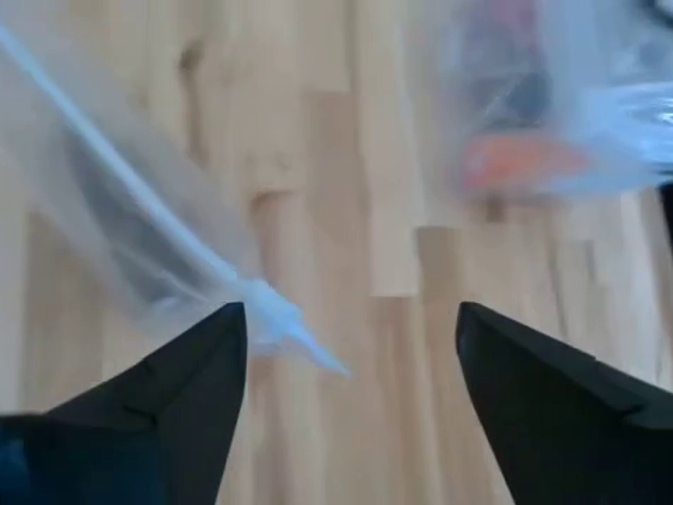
> Looking at this photo, what's the depth of the bag located at (107, 183) in meters?
0.287
> Looking at this photo, what's the depth of the spot at (438, 267) in meters?
0.356
> Looking at this photo, what's the depth of the spot at (349, 84) in meters?
0.362
> Looking at this photo, what's the depth of the spot at (450, 393) in meters?
0.338
